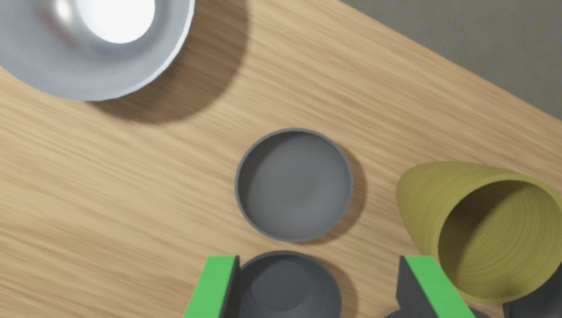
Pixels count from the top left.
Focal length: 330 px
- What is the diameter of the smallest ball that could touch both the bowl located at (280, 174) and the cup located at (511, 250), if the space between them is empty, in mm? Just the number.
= 44
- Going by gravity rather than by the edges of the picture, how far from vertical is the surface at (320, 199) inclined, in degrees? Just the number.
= 62
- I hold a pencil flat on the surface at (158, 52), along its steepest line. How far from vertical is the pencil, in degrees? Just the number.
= 43
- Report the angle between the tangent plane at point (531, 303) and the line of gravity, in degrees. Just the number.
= 90
